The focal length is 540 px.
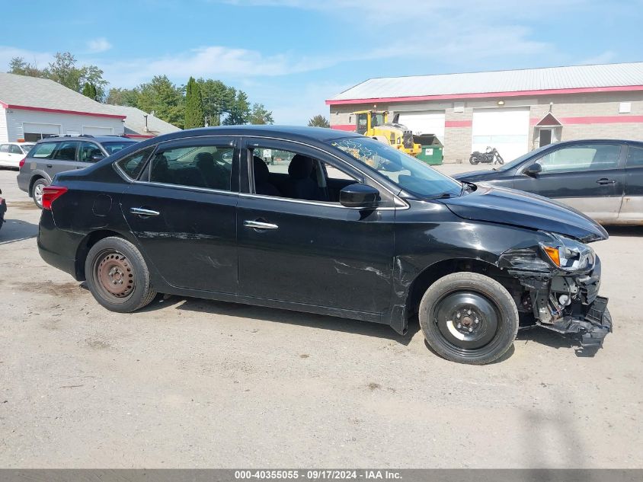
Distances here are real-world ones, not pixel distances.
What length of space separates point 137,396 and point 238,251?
1.44m

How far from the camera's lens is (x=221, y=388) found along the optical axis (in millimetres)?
3758

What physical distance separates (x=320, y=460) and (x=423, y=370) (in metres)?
1.35

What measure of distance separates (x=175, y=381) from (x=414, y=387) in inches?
66.4

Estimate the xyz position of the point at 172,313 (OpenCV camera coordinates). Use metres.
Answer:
(-1.45, 0.71, 5.29)

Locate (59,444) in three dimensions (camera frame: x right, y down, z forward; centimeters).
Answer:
(-150, 117, 310)

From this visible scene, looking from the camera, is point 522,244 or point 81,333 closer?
point 522,244

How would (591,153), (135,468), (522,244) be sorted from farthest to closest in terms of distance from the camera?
(591,153) → (522,244) → (135,468)

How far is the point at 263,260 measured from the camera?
4.50 meters

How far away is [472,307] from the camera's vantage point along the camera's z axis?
4.02 metres

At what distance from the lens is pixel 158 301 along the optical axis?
563cm

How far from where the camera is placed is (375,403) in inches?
139

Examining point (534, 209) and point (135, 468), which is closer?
point (135, 468)

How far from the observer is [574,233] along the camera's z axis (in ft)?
13.2

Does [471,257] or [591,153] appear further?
[591,153]

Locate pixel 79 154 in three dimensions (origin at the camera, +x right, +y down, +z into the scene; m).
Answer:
(-5.39, -1.92, 12.07)

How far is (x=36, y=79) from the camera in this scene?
44328mm

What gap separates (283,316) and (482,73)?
4434 centimetres

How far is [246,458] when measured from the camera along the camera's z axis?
2.96 m

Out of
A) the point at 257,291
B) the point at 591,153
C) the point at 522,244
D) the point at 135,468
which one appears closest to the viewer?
the point at 135,468

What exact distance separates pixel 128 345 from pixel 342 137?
2.56 metres

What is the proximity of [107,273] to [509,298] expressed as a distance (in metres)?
3.65

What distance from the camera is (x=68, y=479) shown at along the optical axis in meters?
2.81
